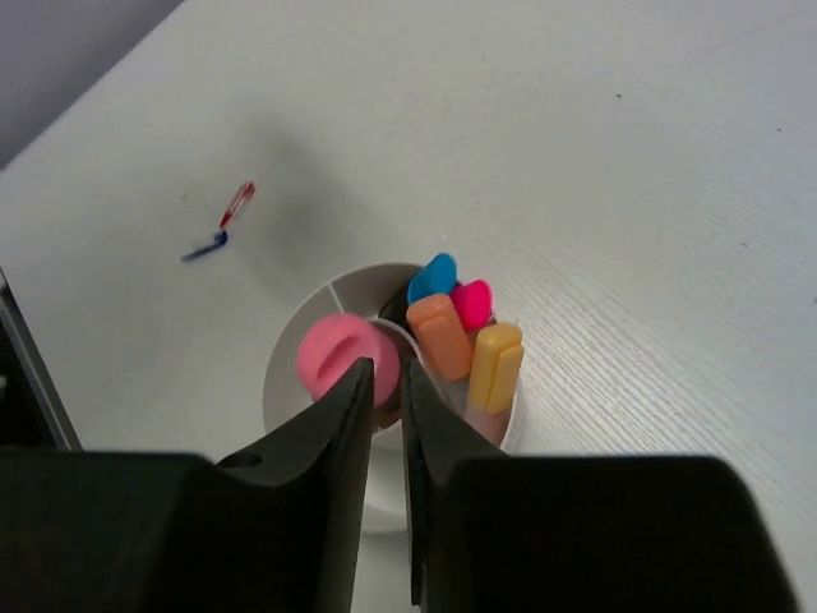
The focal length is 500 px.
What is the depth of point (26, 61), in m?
0.578
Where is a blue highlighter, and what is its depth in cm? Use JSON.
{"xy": [438, 277], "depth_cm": 26.2}
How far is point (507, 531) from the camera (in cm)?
3.1
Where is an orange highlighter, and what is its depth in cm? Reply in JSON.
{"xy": [498, 351], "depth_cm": 23.5}
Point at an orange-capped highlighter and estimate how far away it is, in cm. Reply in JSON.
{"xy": [432, 318], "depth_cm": 24.0}
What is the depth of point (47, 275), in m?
0.520
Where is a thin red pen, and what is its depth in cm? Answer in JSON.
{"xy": [245, 192], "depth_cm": 47.4}
